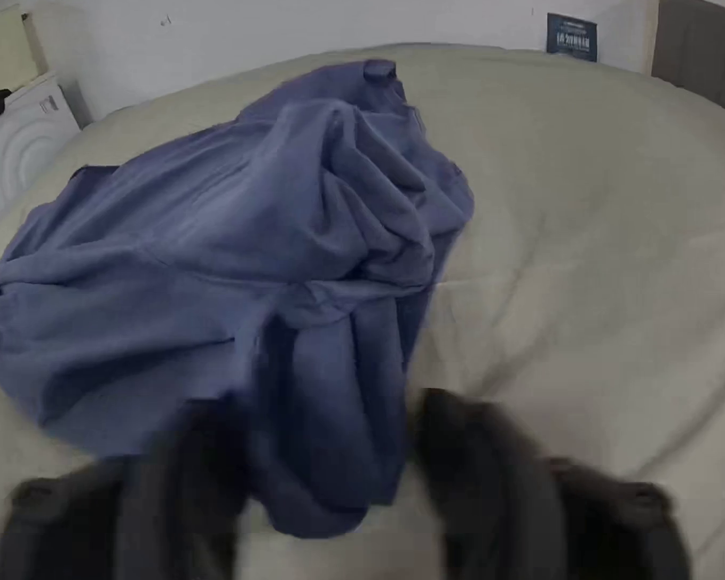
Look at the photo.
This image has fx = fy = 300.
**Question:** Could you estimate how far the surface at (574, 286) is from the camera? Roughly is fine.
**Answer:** I'd say 13 cm.

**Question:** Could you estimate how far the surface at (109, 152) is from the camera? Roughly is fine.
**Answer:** I'd say 39 cm.

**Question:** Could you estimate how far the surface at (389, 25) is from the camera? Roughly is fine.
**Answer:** I'd say 62 cm.

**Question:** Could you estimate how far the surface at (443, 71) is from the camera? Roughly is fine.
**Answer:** I'd say 37 cm.

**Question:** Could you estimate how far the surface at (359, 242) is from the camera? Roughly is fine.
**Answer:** I'd say 14 cm.

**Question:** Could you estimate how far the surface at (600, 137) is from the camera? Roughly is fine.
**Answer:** I'd say 21 cm.

